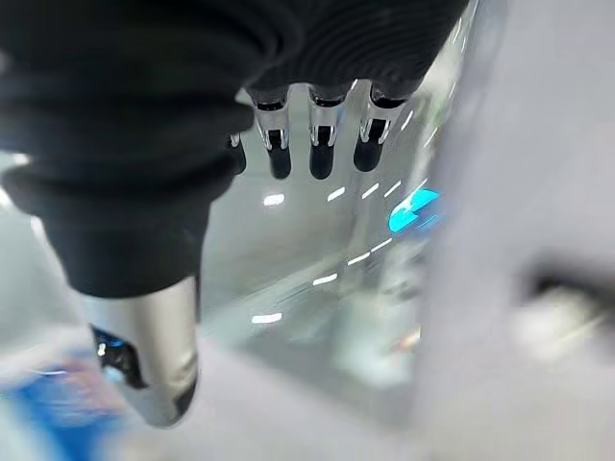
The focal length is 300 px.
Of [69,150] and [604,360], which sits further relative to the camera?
[604,360]

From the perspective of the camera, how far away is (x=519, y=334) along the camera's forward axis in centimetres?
43.8

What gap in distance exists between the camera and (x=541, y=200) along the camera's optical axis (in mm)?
393

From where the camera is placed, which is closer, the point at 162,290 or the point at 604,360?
the point at 162,290

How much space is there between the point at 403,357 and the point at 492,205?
0.303m

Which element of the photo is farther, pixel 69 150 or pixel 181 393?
pixel 181 393

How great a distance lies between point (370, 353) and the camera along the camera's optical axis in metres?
0.592

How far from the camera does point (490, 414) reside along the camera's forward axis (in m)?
0.486

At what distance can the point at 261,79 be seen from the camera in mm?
89

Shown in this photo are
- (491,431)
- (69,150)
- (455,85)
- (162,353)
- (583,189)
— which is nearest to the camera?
(69,150)

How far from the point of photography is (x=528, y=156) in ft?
1.285

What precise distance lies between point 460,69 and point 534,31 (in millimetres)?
86

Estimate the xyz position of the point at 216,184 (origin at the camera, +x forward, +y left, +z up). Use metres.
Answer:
(0.065, 0.016, 0.013)

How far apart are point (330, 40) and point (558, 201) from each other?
451 mm

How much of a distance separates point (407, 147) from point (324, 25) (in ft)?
1.474

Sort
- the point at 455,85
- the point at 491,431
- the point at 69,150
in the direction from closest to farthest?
the point at 69,150, the point at 455,85, the point at 491,431

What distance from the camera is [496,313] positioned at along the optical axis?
17.69 inches

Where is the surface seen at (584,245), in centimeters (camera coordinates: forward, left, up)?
(37.6, -36.6, -0.1)

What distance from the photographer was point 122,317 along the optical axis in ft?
0.200

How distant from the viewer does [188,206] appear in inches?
2.42

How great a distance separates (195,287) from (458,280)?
0.492m

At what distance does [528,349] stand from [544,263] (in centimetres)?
12.9

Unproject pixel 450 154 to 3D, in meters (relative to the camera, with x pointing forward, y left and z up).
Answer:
(0.442, -0.230, 0.132)
